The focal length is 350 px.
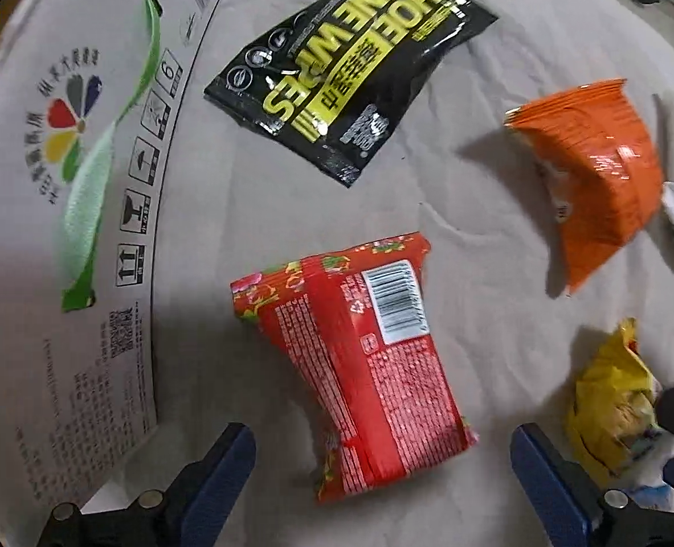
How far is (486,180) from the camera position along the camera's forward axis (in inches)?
5.27

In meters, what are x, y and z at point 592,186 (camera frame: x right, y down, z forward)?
(0.105, -0.042, 0.115)

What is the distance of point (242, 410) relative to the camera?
13.5 cm

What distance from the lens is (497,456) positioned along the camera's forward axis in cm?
13.5

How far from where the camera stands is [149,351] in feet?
0.427

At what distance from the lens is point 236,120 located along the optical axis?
13.4 centimetres

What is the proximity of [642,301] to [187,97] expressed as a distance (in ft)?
0.817

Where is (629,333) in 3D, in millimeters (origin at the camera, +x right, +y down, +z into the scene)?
(137, 23, 120)

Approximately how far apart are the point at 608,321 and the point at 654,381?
0.040 meters

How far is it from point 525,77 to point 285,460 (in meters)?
0.210

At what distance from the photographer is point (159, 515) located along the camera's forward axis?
0.188 ft

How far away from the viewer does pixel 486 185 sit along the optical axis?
0.440 feet

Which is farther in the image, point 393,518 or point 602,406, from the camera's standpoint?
point 393,518

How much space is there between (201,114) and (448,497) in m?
0.212

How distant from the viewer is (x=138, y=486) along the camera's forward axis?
13.2cm

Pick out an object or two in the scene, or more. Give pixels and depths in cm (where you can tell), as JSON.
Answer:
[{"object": "red pack", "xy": [368, 373]}, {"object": "orange pack", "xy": [596, 163], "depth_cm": 10.8}, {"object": "black-and-yellow pack", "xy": [351, 54]}, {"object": "yellow pack", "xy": [613, 396], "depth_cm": 11.1}]
